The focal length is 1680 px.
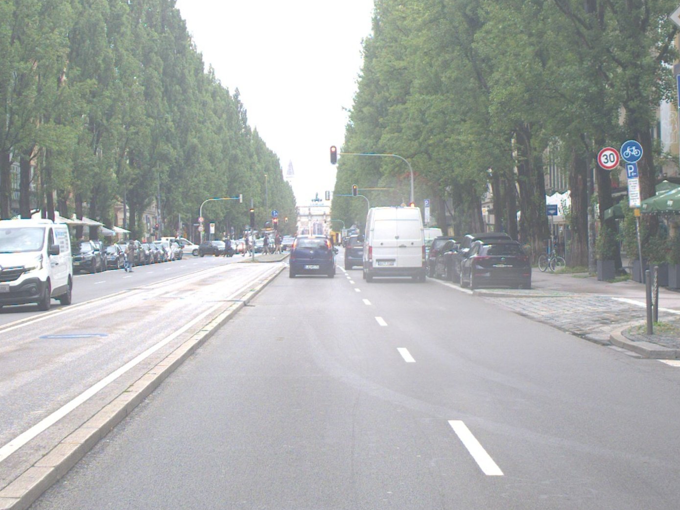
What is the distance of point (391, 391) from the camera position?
16.4 meters

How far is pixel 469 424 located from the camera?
13575 millimetres

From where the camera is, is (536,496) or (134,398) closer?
(536,496)

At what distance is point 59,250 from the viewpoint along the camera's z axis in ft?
121

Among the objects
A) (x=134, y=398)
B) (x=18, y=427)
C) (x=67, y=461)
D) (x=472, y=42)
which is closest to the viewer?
(x=67, y=461)

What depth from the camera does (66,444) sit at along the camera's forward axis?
11.5m

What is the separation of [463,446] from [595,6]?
50.4 meters

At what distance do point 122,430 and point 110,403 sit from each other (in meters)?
1.33

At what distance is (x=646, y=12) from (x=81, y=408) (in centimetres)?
3658

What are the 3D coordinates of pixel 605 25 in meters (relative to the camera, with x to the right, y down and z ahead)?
(7.96, -6.84, 50.48)

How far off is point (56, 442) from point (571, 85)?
46.3 meters

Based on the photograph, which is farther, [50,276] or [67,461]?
[50,276]

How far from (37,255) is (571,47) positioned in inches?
807

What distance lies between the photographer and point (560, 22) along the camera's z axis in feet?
184

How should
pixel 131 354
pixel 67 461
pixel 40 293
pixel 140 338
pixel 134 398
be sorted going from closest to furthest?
pixel 67 461, pixel 134 398, pixel 131 354, pixel 140 338, pixel 40 293

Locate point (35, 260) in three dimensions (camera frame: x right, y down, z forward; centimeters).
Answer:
(-664, 11, 3642)

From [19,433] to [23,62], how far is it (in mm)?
66571

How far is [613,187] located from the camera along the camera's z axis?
55.9m

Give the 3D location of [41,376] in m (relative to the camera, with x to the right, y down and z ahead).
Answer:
(-2.99, 1.21, 16.75)

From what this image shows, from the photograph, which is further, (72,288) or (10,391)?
(72,288)

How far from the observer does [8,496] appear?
9218mm

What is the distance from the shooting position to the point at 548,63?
51.5 meters

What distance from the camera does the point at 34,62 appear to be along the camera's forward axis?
76648 millimetres
